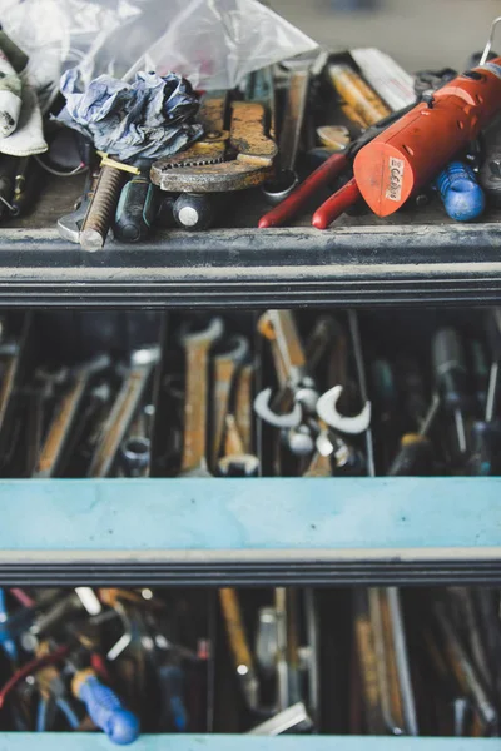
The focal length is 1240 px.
Q1. How wide should I open the fingers to get around the screwdriver @ (x=451, y=377)? No need to be exact. Spell it out.
A1. four centimetres

Q2. Set the gripper width for the threaded bolt @ (x=102, y=209): how wide is it? No need to be exact. Spell it out.
A2. two centimetres

Q3. Give me the depth of the screwdriver @ (x=451, y=377). No need to be exact. Spell it out.
A3. one hundred forty-three centimetres

Q4. In this picture, how far from the camera is the pliers @ (x=325, y=180)? No need to be exact. Spell it out.
A4. one hundred eight centimetres

